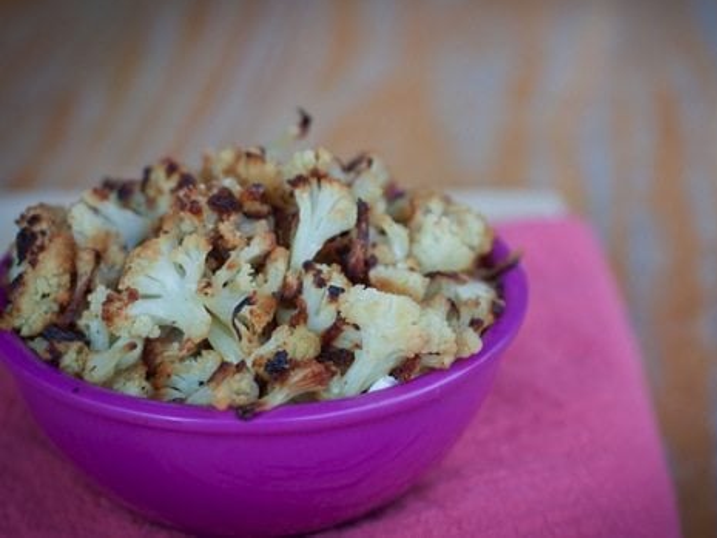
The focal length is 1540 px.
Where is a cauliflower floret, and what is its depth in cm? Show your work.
Pixel: (244, 296)
Edge pixels: (224, 358), (267, 233)
Apparent size = √((267 - 224)² + (358 - 233)²) = 132 px
True size ≈ 3.3 cm
Depth = focal length · true size / apparent size = 1540 · 3.3 / 132 = 38.5 cm
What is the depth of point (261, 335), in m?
0.384
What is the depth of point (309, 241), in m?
0.400
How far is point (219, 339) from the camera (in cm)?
38.5
